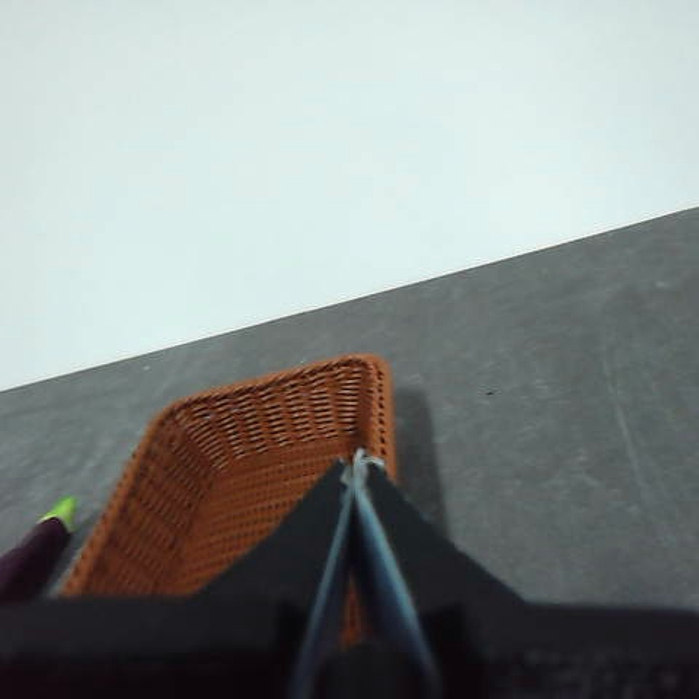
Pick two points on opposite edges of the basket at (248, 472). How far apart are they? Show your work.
Real size: about 22.5 cm
Edges: (79, 556), (389, 380)
Size in pixels = sqrt((389 - 79)^2 + (556 - 380)^2) = 356 px
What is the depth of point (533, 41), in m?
0.66
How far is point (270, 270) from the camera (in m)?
0.77
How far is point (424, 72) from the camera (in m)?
0.67
